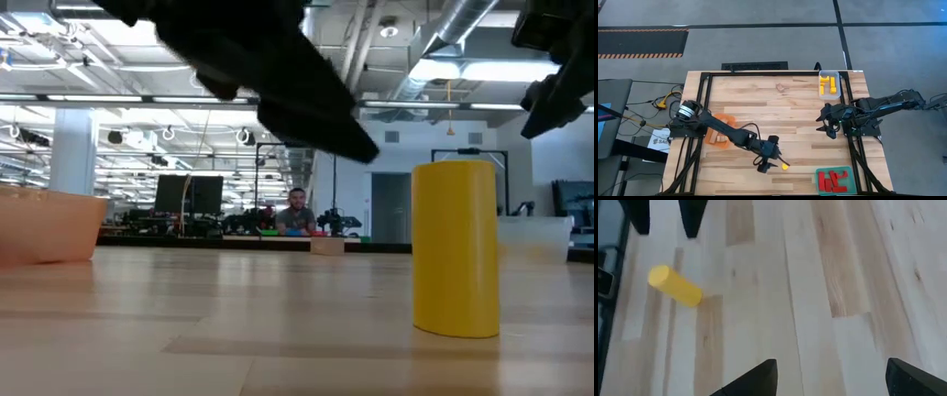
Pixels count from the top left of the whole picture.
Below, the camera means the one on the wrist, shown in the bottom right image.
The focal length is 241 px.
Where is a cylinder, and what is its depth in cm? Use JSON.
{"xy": [675, 287], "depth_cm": 28.9}
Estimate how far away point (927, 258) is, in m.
0.273
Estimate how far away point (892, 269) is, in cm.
27.8
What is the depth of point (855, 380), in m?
0.245
